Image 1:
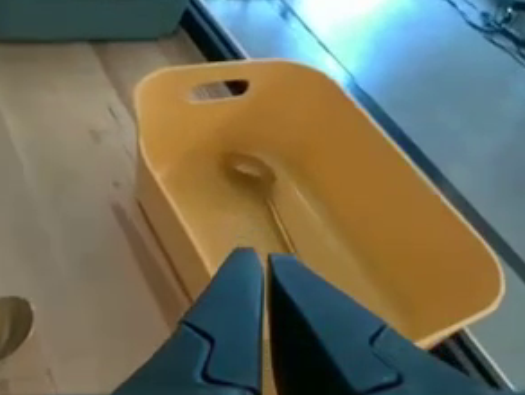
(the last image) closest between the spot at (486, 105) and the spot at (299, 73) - the spot at (299, 73)
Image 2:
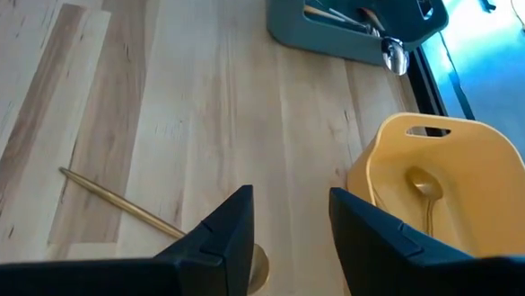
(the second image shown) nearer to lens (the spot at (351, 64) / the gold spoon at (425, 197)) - the gold spoon at (425, 197)
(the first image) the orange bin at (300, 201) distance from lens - 41.1 cm
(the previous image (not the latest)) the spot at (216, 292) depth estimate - 8.4 cm
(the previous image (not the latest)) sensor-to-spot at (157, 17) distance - 47.9 cm
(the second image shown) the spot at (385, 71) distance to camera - 37.4 cm
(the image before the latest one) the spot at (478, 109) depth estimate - 241.7 cm
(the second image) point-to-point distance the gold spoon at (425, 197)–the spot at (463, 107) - 179.6 cm
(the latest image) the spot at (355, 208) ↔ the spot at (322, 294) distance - 18.4 cm
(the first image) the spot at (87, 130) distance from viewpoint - 40.2 cm
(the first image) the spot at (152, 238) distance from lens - 35.7 cm
